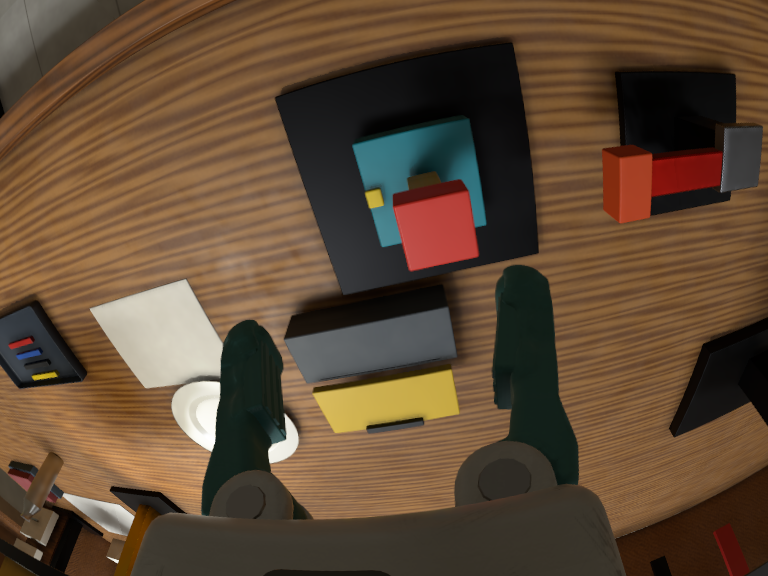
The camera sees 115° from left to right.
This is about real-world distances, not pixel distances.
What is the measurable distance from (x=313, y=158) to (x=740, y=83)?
1.860 ft

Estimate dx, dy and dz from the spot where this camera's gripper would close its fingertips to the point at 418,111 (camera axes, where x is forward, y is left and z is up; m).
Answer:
(0.219, -0.034, 0.181)

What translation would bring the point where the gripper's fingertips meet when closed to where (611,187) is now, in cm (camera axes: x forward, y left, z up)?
(14.7, -18.9, 9.3)

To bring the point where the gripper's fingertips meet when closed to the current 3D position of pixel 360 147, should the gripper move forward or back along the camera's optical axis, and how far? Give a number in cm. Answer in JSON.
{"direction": "forward", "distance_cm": 20.9}

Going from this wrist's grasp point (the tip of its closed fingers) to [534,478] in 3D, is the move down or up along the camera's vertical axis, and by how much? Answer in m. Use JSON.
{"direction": "down", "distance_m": 0.022}

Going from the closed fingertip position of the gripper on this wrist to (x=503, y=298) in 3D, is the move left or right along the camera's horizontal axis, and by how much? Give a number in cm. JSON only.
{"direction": "right", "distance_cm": 3.3}

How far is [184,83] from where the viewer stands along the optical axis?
32.9cm

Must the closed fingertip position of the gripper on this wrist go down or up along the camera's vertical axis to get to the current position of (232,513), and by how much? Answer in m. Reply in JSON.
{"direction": "down", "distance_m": 0.034}

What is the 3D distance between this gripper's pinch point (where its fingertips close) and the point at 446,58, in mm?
302

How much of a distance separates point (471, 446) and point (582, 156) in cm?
52.3

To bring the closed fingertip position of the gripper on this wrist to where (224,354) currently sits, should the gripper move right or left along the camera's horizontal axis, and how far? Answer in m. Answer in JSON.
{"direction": "left", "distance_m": 0.049}

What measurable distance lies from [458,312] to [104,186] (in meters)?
0.492

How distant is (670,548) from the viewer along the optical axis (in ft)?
3.094

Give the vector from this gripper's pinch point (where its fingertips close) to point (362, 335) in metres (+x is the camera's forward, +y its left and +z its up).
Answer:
(0.319, 0.024, -0.045)

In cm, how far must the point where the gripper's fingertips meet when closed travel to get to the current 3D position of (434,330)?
32.2

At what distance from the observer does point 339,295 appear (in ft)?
1.547

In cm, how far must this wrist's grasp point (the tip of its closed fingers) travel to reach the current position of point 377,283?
32.4

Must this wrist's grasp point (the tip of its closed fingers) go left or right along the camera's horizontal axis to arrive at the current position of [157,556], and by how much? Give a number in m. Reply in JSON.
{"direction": "left", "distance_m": 0.034}

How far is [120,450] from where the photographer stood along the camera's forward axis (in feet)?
2.353

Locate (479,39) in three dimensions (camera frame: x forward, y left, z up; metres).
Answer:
(0.312, -0.094, 0.244)
